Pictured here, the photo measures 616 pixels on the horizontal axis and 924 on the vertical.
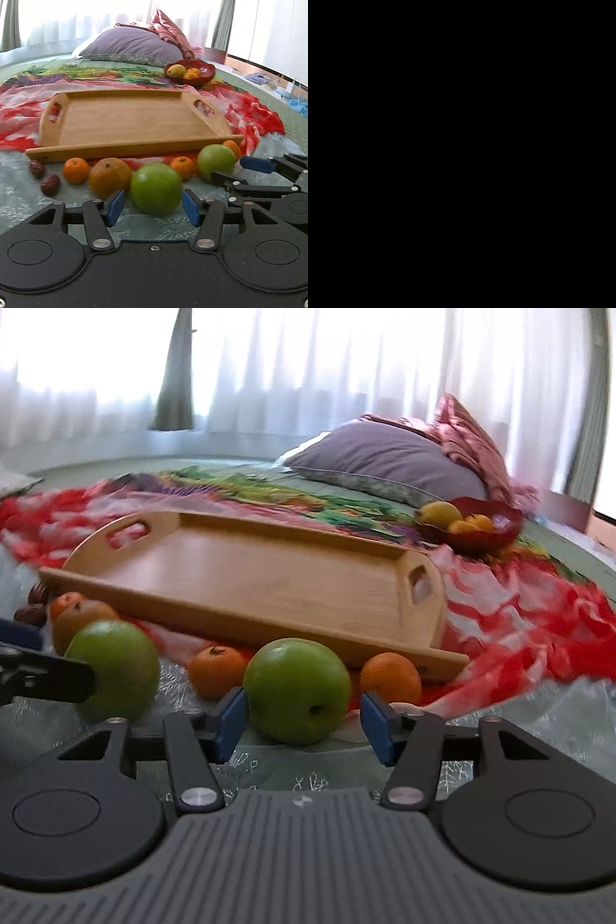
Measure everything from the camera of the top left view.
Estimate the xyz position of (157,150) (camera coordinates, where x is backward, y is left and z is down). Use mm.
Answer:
(-267, -6, -5)

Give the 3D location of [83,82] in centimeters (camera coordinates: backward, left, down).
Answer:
(-51.5, 23.1, -23.3)

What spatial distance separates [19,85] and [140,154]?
1.792ft

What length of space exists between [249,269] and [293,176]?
0.567 feet

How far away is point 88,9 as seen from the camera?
1.140 meters

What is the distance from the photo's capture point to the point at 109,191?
0.183 meters

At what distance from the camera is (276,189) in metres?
0.132

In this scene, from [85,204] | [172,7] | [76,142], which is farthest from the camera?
[172,7]

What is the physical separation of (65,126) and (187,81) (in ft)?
1.568

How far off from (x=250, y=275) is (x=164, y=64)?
102.8 cm

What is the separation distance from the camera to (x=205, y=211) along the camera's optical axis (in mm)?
98

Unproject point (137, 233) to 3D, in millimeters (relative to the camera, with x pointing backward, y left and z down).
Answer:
(-167, 17, 81)

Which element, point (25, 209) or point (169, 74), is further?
point (169, 74)

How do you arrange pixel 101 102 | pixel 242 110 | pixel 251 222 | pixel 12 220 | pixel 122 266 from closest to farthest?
pixel 122 266 < pixel 251 222 < pixel 12 220 < pixel 101 102 < pixel 242 110

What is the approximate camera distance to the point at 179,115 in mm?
387

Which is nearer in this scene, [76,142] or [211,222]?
[211,222]

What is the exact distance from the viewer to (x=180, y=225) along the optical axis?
18.1 centimetres

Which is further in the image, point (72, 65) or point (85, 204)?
point (72, 65)

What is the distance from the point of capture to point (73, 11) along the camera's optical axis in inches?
43.57

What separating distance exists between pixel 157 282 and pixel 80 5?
187.6 cm

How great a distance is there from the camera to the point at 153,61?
0.912 meters

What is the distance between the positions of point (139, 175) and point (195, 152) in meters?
0.143

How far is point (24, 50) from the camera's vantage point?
1184mm
